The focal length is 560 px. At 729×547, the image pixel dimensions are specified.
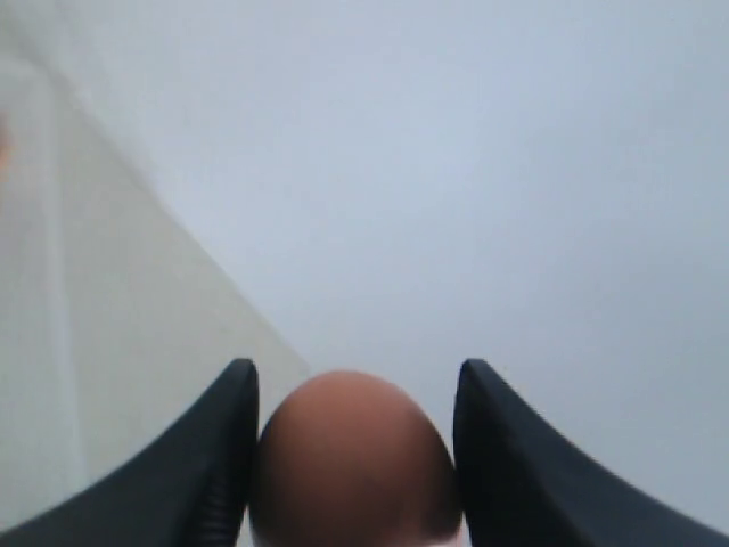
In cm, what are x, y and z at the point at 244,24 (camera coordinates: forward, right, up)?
(36.3, -7.6, 14.5)

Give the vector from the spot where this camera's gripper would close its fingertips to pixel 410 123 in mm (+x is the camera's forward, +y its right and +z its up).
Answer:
(251, 32, 116)

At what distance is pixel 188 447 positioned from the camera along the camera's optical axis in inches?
3.26

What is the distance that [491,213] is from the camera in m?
0.39

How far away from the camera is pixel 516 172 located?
1.237ft

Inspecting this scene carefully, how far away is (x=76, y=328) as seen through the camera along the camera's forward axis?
38.2cm

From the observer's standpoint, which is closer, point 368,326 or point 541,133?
point 541,133

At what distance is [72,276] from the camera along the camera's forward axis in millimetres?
395

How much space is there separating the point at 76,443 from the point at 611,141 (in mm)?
383

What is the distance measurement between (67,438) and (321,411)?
312mm

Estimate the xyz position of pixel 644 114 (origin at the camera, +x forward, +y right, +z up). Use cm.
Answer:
(35.0, 17.4, 8.4)

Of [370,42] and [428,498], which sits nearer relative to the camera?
[428,498]

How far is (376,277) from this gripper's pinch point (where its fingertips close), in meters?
0.32

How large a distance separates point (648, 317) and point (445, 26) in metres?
0.24

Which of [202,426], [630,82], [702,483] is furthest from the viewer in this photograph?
[702,483]

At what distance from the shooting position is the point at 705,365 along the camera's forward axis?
1.311 ft

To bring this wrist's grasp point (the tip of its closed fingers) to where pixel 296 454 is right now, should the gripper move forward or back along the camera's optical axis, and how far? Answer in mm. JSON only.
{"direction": "back", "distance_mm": 22}

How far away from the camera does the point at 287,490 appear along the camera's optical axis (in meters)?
0.10

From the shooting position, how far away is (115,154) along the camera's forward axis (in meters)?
0.45

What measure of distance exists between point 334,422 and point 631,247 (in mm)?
339

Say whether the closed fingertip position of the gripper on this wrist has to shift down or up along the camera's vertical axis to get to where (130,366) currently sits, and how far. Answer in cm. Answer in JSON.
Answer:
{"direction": "down", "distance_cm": 5.0}

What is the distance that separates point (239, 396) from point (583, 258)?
13.43 inches

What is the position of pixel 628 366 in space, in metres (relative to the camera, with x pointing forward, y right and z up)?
(0.415, 0.195, -0.085)

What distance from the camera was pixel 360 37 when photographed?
350mm

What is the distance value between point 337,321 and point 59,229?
21.7 centimetres

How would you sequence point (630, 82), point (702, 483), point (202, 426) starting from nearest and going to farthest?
point (202, 426) → point (630, 82) → point (702, 483)

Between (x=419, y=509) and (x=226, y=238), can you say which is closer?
(x=419, y=509)
